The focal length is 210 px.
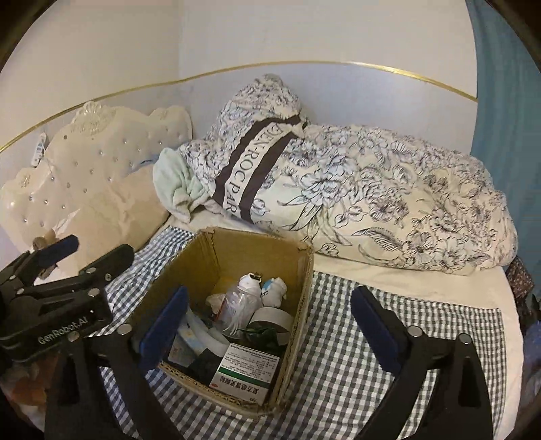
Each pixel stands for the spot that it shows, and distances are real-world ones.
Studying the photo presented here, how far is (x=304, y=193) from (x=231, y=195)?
19.5 centimetres

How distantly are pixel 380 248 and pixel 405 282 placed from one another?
118 millimetres

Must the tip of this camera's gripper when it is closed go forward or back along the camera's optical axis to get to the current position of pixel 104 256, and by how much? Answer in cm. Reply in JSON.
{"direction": "back", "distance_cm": 2.4}

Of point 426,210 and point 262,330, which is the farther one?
point 426,210

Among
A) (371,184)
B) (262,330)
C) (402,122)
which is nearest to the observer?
(262,330)

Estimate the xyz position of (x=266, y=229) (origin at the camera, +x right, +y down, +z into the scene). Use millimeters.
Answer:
(-10, 6, 561)

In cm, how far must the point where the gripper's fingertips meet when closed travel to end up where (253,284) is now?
30.2

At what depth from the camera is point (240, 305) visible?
34.5cm

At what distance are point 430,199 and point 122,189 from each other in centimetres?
102.8

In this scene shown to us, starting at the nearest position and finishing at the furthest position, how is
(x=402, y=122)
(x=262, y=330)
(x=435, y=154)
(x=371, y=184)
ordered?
(x=262, y=330), (x=371, y=184), (x=435, y=154), (x=402, y=122)

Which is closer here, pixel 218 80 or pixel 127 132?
pixel 127 132

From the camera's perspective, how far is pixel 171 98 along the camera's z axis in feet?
4.261

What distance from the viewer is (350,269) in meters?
0.494

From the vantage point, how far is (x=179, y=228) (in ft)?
2.121

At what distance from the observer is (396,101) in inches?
30.87

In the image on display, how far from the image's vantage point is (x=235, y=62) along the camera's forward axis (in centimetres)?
105.0

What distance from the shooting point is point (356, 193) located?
1.582ft

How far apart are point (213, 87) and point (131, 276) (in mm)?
1369

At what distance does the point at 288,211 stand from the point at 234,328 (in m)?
0.295

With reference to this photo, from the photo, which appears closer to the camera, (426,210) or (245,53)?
(426,210)

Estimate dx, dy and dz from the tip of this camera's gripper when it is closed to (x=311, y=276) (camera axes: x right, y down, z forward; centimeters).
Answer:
(6.5, 4.1, 19.5)

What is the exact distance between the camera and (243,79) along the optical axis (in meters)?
1.098

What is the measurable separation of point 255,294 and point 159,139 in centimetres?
138.3

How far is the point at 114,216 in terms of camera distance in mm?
538

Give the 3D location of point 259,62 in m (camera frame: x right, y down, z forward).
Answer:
(-0.068, -1.020, 0.995)

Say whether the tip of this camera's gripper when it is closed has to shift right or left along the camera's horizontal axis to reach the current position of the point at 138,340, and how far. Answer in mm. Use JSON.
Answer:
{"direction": "left", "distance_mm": 57}

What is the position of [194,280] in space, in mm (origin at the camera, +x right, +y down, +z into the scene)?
(-152, 105, 390)
